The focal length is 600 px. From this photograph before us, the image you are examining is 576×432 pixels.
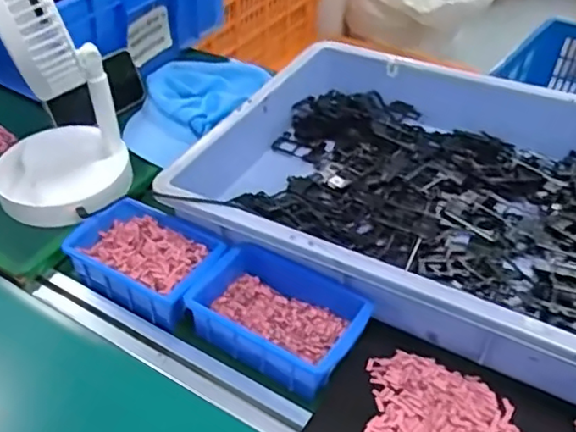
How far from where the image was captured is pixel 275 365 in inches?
19.93

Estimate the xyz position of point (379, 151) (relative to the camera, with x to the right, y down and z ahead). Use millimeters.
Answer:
(102, -72, 724)

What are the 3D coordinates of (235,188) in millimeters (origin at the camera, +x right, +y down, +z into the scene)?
(-64, -32, 727)

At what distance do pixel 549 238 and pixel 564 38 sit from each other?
1.319 metres

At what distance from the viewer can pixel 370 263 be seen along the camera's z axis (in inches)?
20.48

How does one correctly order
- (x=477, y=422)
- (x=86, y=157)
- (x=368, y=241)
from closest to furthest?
(x=477, y=422)
(x=368, y=241)
(x=86, y=157)

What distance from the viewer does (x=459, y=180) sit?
2.251ft

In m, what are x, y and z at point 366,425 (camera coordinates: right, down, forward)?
(0.062, 0.167, 0.474)

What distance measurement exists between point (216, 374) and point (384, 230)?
8.99 inches

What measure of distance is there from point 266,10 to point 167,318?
105.9 centimetres

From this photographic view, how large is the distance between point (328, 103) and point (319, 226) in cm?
21.7

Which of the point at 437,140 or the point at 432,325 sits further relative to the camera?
the point at 437,140

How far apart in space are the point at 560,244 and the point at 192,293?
363mm

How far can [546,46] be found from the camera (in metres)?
1.776

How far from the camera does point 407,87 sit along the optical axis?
0.796 metres

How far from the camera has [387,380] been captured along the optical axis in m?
0.509

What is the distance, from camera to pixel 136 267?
569 millimetres

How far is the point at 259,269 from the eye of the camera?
589 millimetres

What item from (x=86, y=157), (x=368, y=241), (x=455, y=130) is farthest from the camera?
(x=455, y=130)

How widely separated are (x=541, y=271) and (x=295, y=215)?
9.44 inches

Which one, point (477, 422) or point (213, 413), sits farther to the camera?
point (213, 413)

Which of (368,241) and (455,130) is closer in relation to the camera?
(368,241)

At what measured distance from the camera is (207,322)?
0.527 m
